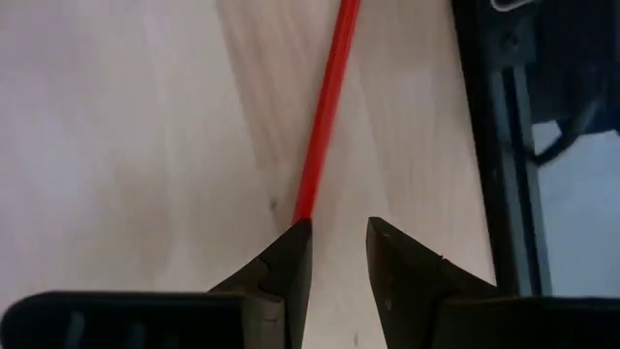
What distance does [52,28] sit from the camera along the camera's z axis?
0.312 ft

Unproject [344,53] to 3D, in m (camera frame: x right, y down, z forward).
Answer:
(0.011, -0.044, 0.112)

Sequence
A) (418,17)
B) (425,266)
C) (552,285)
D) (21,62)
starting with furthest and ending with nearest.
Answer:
1. (552,285)
2. (418,17)
3. (21,62)
4. (425,266)

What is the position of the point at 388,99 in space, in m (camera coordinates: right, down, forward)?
(0.029, -0.030, 0.121)

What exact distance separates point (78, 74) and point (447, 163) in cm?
13.6

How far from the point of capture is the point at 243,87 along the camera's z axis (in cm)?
10.9

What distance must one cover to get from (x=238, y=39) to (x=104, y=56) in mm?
43

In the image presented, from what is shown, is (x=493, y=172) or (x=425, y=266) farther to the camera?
(x=493, y=172)

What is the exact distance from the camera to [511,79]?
0.408 ft

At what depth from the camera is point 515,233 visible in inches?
5.38

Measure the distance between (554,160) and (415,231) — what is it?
7.2 centimetres

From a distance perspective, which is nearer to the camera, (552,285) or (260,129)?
(260,129)

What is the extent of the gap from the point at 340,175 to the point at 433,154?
0.132 ft

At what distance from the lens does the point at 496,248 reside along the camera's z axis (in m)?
0.140

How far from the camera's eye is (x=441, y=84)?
125 mm

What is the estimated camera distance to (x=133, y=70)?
101 millimetres

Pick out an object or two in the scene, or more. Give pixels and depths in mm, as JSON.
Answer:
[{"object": "black frame rail", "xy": [489, 145], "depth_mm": 130}]

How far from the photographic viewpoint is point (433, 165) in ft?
0.420
